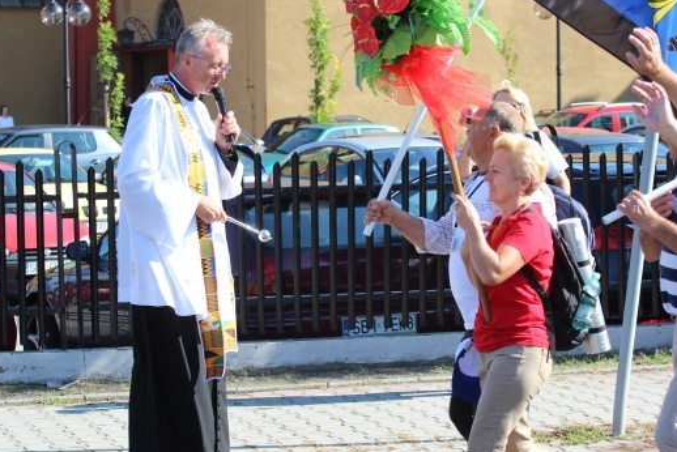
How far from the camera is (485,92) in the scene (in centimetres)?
545

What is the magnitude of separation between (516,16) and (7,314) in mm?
26794

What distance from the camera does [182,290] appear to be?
590cm

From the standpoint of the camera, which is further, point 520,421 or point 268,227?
point 268,227

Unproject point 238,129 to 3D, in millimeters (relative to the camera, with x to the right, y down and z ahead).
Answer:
(-478, -459, 6175)

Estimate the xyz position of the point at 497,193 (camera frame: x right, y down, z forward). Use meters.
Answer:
(0.63, -0.13, 5.10)

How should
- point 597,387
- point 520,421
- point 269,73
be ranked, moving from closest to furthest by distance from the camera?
point 520,421 → point 597,387 → point 269,73

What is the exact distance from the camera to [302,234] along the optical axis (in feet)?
30.5

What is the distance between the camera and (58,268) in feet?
29.7

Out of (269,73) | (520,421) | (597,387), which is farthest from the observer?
(269,73)

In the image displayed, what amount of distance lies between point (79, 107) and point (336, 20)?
34.8ft

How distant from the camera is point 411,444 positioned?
23.7 ft

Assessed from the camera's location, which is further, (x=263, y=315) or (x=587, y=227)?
(x=263, y=315)

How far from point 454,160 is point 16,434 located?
353 cm

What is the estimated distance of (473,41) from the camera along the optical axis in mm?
32122

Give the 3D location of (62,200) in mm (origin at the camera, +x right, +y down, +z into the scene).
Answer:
(-1902, -176, 8903)

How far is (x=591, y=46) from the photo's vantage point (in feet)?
113

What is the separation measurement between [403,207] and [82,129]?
14.8 metres

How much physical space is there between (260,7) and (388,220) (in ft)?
84.9

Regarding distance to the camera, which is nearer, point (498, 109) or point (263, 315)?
point (498, 109)

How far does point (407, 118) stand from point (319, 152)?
50.8 ft

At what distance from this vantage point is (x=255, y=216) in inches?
361

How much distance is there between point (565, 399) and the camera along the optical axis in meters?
8.29
